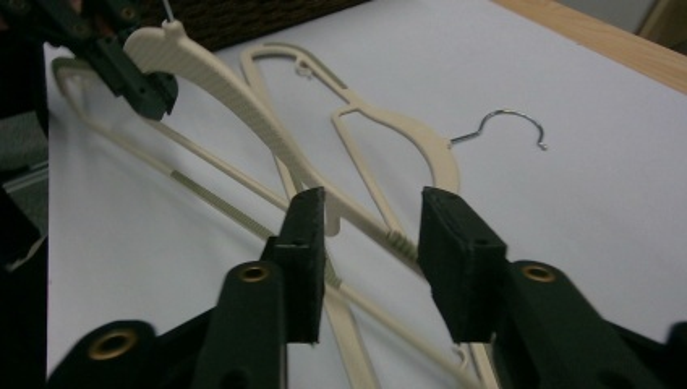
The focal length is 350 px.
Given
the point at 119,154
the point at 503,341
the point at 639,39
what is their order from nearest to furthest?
the point at 503,341 → the point at 119,154 → the point at 639,39

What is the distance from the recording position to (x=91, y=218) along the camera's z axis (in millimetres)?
259

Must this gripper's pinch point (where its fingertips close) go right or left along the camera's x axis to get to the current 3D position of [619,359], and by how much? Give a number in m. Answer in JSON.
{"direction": "right", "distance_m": 0.031}

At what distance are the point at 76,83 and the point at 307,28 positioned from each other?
0.257 metres

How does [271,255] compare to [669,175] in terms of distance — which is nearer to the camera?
[271,255]

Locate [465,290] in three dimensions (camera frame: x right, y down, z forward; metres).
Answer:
(0.027, 0.021, 0.077)

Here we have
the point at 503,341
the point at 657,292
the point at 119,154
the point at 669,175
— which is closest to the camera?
the point at 503,341

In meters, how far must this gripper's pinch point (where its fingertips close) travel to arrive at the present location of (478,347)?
0.120

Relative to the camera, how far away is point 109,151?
30.3 cm

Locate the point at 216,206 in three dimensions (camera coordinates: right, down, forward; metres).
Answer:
(-0.092, 0.009, 0.257)

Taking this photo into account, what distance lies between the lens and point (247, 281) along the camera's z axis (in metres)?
0.069

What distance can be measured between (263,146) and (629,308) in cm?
26.5

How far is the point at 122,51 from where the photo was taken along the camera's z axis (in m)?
0.180

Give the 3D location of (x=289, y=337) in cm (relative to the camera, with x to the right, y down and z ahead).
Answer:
(-1.2, 3.2, 7.8)

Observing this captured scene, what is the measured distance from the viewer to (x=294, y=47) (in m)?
0.379

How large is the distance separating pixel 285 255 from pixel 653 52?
1.539 feet

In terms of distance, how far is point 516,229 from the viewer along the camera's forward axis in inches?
8.93

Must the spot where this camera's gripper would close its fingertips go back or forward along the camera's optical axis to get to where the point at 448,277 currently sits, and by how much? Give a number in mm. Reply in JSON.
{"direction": "back", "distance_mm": 28}

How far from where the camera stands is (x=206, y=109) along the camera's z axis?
0.330m

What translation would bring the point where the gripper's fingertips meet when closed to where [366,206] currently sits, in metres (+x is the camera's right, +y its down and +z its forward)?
(0.008, 0.002, 0.135)

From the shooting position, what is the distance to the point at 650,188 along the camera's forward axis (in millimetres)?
237

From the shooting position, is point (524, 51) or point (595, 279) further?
point (524, 51)

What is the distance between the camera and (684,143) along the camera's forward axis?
0.850 ft

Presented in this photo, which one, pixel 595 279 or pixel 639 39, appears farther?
pixel 639 39

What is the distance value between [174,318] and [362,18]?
14.64 inches

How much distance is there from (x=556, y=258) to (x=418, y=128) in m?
0.138

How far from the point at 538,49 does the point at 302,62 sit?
239 millimetres
